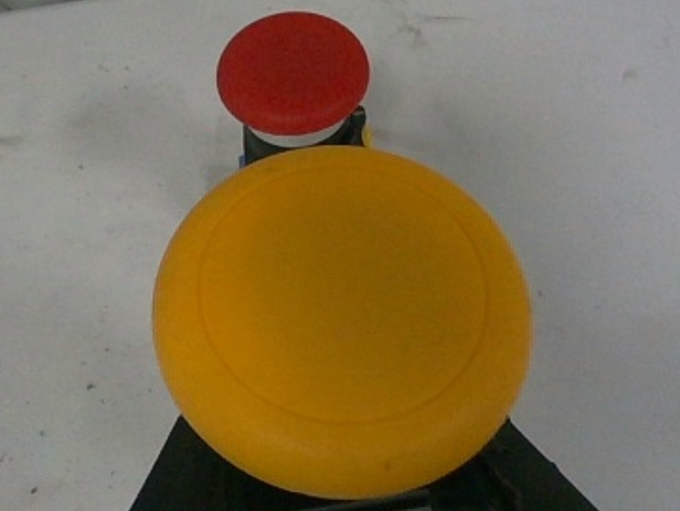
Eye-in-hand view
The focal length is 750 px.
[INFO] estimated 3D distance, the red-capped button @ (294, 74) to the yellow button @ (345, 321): 0.12 m
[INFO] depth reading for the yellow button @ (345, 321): 0.07 m
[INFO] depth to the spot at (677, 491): 0.21 m
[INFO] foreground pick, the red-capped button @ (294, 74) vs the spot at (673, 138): the red-capped button @ (294, 74)
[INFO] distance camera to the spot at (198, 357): 0.07 m
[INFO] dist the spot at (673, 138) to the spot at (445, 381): 0.22 m
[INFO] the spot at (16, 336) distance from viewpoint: 0.23 m
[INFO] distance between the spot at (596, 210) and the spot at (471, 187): 0.04 m
